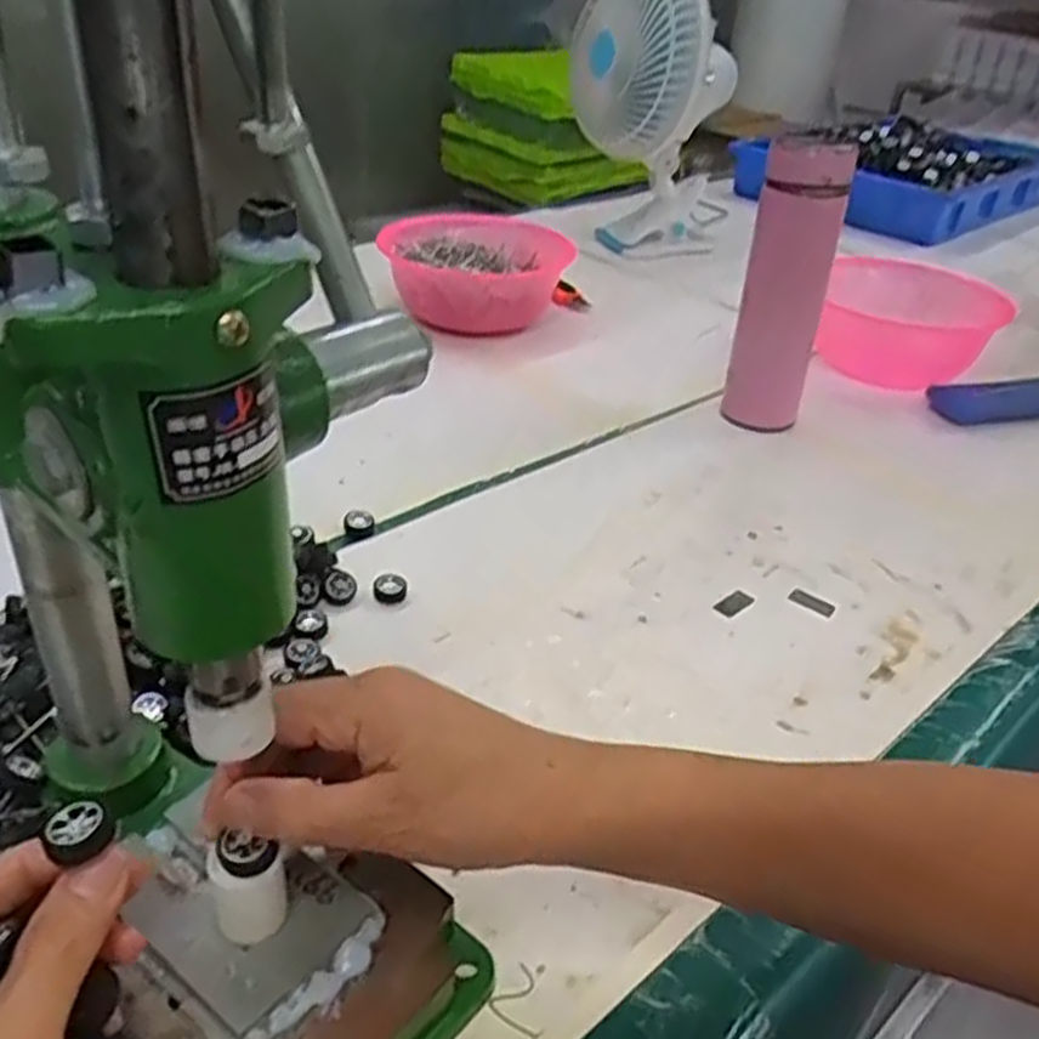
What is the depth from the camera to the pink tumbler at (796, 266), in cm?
74.6
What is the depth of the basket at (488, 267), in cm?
94.8
